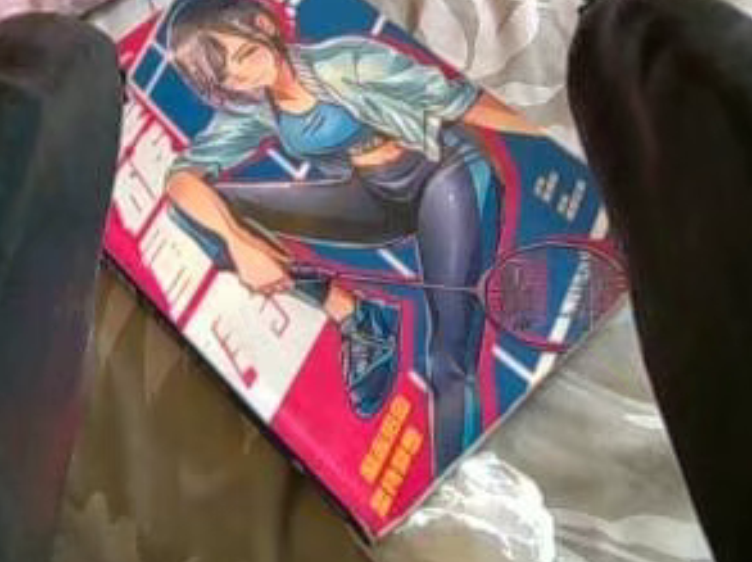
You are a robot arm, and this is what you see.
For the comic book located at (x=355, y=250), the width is fifteen centimetres.
